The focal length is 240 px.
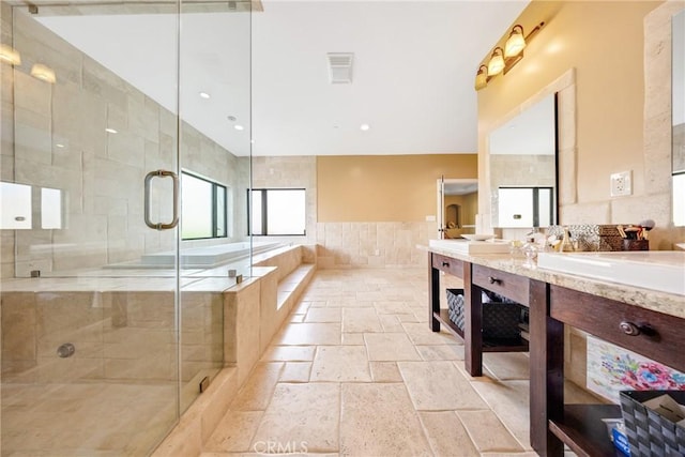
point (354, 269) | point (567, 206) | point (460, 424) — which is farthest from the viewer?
point (354, 269)

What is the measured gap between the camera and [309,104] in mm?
3232

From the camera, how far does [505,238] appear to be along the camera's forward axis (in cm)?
207

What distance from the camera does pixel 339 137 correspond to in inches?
172

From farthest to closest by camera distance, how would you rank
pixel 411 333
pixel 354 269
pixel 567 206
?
pixel 354 269 → pixel 411 333 → pixel 567 206

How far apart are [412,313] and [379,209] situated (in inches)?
119

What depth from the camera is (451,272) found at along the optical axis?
1729mm

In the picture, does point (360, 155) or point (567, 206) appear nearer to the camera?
point (567, 206)

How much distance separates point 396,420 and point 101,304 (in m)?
1.79

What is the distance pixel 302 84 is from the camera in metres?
2.78

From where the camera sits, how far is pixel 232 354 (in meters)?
1.33

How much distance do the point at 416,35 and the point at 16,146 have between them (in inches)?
116

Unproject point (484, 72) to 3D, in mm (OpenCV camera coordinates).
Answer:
(1250, -1377, 2086)

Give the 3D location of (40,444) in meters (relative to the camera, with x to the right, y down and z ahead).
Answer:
(-1.21, 0.86, 0.95)

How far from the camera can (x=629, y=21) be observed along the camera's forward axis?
3.59ft

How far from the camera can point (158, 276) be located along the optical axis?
1.55 meters

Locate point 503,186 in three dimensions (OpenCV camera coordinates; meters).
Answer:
(1.39, -0.36, 2.04)

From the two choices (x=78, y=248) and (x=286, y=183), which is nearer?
(x=78, y=248)

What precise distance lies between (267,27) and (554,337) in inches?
109

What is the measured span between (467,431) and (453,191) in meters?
5.74

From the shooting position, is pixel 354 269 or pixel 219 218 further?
pixel 354 269

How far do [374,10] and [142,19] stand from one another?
1737 mm

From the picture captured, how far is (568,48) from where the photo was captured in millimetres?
1421
